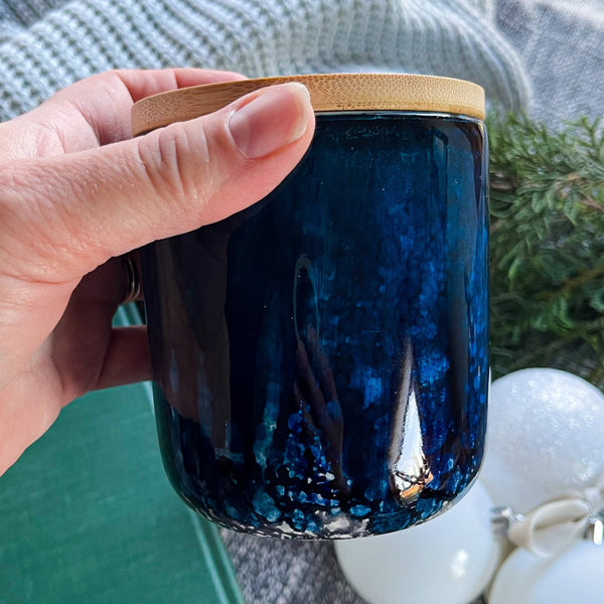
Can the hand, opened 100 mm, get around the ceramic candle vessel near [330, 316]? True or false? true
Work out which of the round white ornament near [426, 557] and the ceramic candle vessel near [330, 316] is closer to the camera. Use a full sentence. Between the round white ornament near [426, 557] and the ceramic candle vessel near [330, 316], the one more in the foreground is the ceramic candle vessel.
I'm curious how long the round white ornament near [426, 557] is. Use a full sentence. The true length of the round white ornament near [426, 557], not its pixel size, is 53 mm.
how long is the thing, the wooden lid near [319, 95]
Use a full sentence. The estimated length of the wooden lid near [319, 95] is 81 mm.
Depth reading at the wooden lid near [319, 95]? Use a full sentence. Relative to the camera, the wooden lid near [319, 95] sits at a depth of 222 mm.
